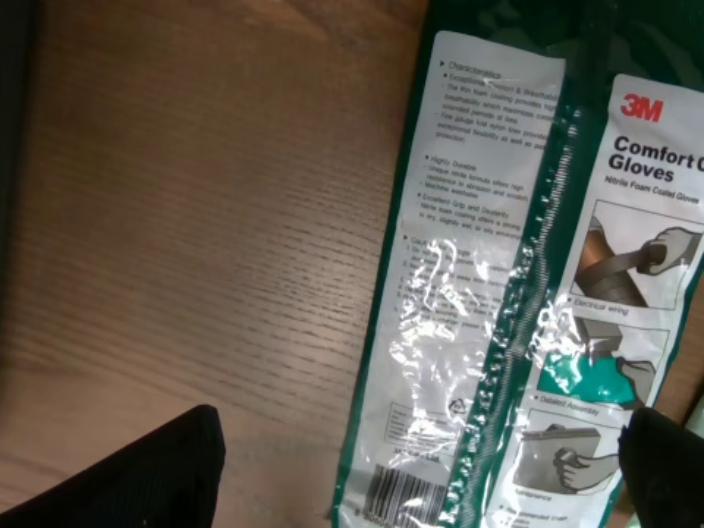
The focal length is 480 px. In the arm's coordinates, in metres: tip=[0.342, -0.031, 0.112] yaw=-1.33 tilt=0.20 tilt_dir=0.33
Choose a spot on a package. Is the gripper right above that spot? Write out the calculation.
Package: pixel (593, 104)
Where the gripper would land: (421, 279)
Error right in the image ≈ 0.064 m
Error up in the image ≈ 0.071 m
Image right, in the arm's axes = (cos(yaw), sin(yaw)) = (cos(-1.33), sin(-1.33)) = (0.238, -0.971)
Image up, in the arm's axes = (-sin(yaw), cos(yaw)) = (0.971, 0.238)
Move = error right × image right + error up × image up = 0.064 × (0.238, -0.971) + 0.071 × (0.971, 0.238) = (0.084, -0.045) m
New position = tip + move = (0.342, -0.031) + (0.084, -0.045) = (0.426, -0.076) m
Length of the move = √(0.084² + (-0.045)²) = 0.095 m
Lined up (within 0.02 m)? 0.095 ≥ 0.02, so no
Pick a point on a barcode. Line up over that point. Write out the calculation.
Barcode: pixel (404, 497)
Where the gripper would land: (421, 279)
Error right in the image ≈ -0.006 m
Error up in the image ≈ -0.110 m
Image right, in the arm's axes = (cos(yaw), sin(yaw)) = (cos(-1.33), sin(-1.33)) = (0.238, -0.971)
Image up, in the arm's axes = (-sin(yaw), cos(yaw)) = (0.971, 0.238)
Move = error right × image right + error up × image up = -0.006 × (0.238, -0.971) + (-0.110) × (0.971, 0.238) = (-0.108, -0.020) m
New position = tip + move = (0.342, -0.031) + (-0.108, -0.020) = (0.234, -0.051) m
Length of the move = √((-0.108)² + (-0.020)²) = 0.110 m
Lined up before the move (within 0.02 m)? 0.110 ≥ 0.02, so no
